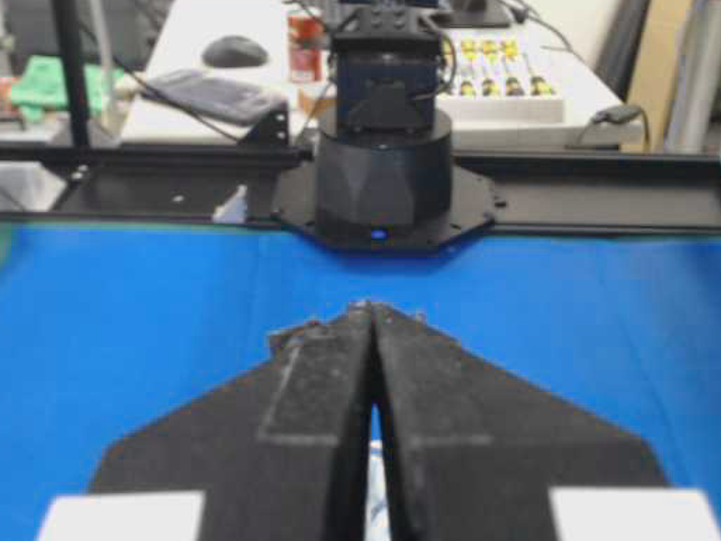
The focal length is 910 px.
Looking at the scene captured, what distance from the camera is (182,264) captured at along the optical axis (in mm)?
687

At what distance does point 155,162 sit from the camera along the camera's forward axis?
856 millimetres

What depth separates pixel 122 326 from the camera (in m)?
0.616

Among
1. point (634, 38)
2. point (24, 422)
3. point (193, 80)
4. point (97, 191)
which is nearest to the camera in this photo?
point (24, 422)

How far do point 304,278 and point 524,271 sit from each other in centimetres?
16.5

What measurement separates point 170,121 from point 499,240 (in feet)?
1.525

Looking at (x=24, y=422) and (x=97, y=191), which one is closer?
(x=24, y=422)

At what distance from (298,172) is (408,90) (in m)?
0.162

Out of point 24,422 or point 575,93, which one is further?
point 575,93

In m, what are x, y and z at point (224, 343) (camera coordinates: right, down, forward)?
(-0.090, 0.048, 0.601)

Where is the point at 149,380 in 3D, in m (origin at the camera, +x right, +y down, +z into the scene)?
(-0.131, 0.068, 0.568)

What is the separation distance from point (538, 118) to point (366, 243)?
472 mm

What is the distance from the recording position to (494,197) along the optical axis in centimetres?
76.5

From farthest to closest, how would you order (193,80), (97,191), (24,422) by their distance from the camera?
(193,80)
(97,191)
(24,422)

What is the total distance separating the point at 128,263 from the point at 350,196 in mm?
176

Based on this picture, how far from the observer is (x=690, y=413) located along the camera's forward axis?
21.99 inches

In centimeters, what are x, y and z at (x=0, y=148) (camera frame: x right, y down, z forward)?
(-33.4, -11.3, 85.2)

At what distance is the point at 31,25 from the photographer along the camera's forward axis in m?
2.388

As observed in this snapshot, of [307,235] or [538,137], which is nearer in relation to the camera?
[307,235]

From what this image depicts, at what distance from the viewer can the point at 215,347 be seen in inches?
23.53

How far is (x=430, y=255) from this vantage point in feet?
2.294

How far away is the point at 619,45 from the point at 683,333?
2405mm

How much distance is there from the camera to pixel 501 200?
0.757 meters
